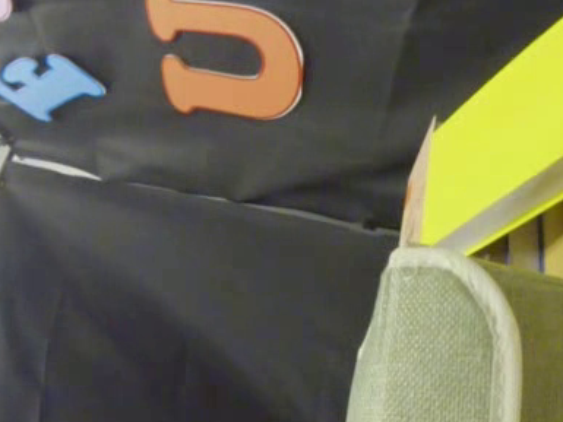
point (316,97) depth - 78.2 centimetres
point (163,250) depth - 107.0 centimetres
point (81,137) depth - 112.0 centimetres
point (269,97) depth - 82.1 centimetres
